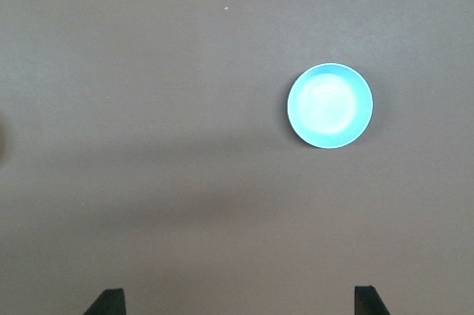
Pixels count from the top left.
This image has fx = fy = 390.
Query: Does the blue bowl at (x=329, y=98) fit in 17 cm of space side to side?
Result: yes
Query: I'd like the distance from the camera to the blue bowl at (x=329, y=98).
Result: 57.6 cm
